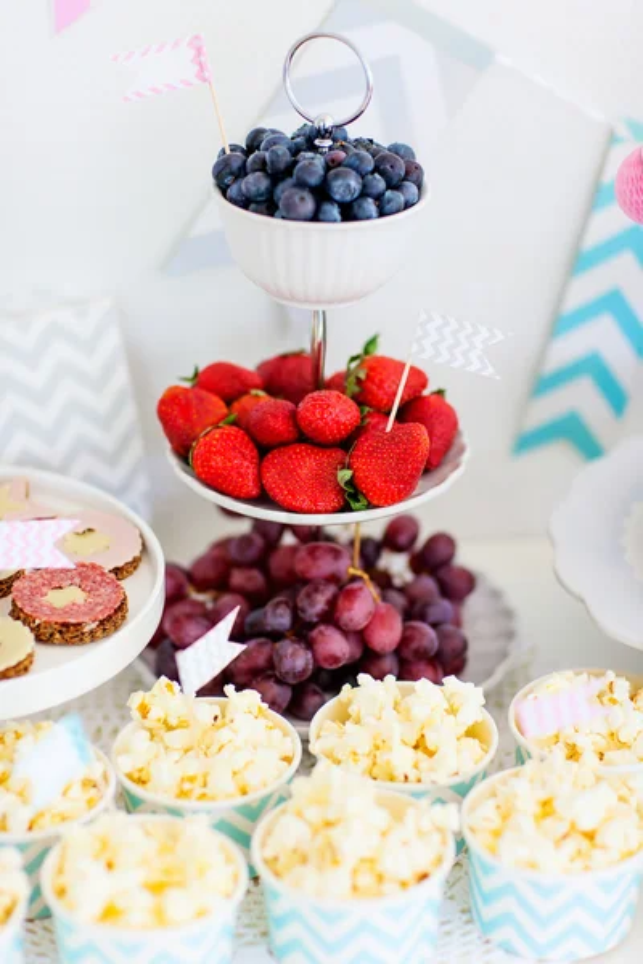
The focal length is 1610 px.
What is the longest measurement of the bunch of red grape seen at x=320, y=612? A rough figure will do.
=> 0.19m
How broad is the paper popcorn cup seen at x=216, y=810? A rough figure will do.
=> 0.09m
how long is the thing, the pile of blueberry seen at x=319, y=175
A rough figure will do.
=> 0.11m
